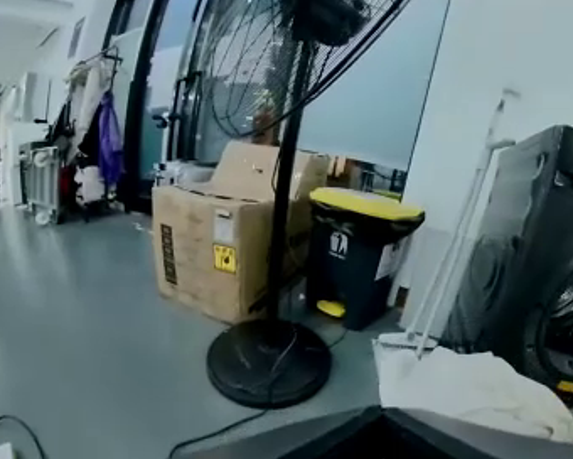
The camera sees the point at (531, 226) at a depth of thirteen inches.
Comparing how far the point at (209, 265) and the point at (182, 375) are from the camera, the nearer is the point at (182, 375).
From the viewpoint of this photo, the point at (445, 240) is thirty-five inches away.
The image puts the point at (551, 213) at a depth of twelve inches.
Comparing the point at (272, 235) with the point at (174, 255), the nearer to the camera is the point at (272, 235).
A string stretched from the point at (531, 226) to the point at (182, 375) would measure forty inches.
